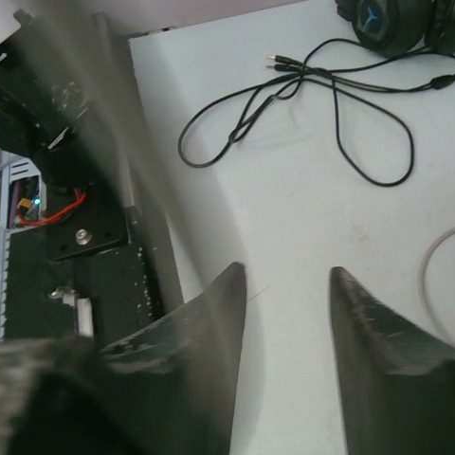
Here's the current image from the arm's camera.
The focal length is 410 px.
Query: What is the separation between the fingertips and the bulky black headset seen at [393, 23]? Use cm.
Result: 39.9 cm
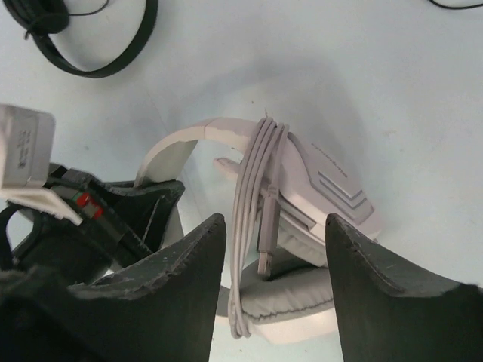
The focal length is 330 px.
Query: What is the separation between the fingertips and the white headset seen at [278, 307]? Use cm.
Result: 10.1 cm
